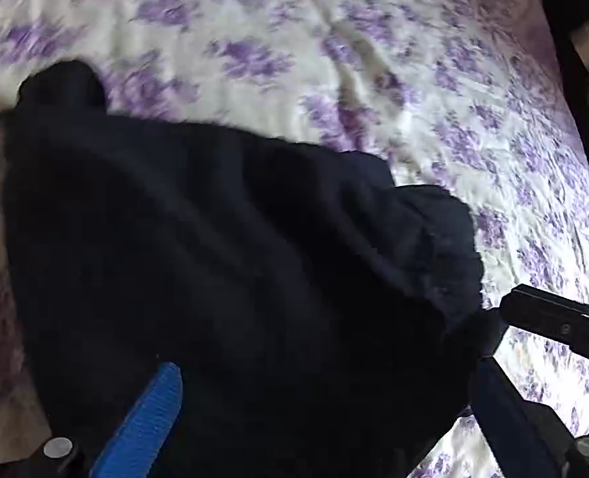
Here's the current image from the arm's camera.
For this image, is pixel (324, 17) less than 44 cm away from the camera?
yes
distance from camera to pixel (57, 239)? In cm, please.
Maybe 16.2 cm.
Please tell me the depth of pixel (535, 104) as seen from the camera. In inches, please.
It's 20.5 in away.
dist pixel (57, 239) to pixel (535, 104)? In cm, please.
roughly 62.4 cm
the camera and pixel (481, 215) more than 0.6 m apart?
no
